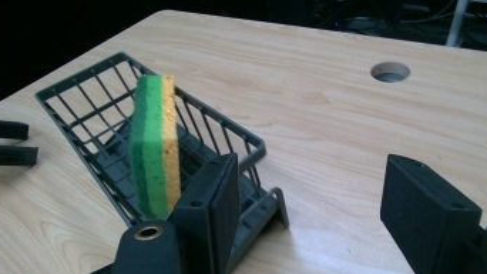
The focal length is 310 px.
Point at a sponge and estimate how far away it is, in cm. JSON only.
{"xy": [153, 139], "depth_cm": 18.7}
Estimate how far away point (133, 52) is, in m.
0.561
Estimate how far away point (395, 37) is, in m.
1.710
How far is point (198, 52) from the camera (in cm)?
52.1
